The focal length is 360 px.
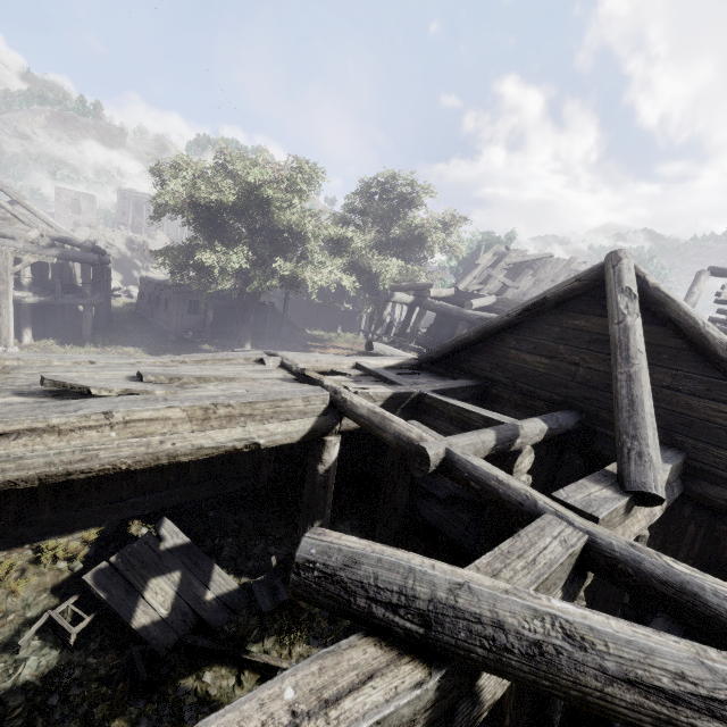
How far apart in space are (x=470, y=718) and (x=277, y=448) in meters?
7.34

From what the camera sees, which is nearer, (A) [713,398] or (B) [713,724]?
(B) [713,724]

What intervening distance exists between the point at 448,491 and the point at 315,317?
31459 millimetres

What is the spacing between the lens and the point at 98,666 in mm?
5492

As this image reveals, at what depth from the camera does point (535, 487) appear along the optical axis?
8391mm

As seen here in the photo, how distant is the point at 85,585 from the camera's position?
636 centimetres

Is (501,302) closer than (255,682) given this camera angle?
No

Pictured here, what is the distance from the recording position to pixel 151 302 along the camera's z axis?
2712 centimetres

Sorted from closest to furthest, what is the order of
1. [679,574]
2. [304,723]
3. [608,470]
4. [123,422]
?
[304,723]
[679,574]
[123,422]
[608,470]

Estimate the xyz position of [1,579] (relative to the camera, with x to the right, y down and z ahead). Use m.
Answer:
(-5.99, 3.58, 6.02)

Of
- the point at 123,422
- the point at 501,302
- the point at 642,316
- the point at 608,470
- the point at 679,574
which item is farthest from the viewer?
the point at 501,302

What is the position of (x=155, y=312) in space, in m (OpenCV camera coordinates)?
(-15.14, -3.67, 26.41)

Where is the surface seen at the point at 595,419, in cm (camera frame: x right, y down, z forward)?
(468, 113, 732)

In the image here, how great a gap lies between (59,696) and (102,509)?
8.93 feet

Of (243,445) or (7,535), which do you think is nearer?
(243,445)

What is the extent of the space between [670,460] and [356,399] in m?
5.03

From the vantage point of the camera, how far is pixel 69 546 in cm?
659

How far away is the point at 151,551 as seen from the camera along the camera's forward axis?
658 centimetres

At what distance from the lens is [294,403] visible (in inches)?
227

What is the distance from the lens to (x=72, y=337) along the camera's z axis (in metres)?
20.3

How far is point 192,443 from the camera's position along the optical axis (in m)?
4.85

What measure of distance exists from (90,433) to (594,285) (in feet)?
28.3

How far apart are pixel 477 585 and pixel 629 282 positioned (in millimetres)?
6280
